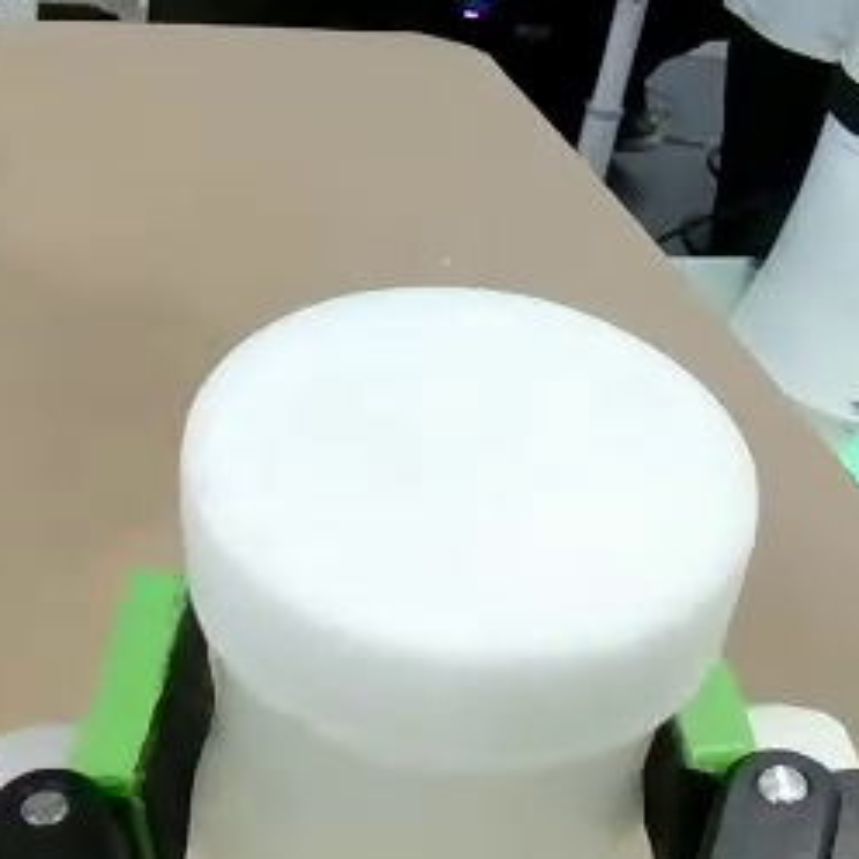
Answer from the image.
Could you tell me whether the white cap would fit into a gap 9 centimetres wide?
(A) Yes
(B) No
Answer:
A
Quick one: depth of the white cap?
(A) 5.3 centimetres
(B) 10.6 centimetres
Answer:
B
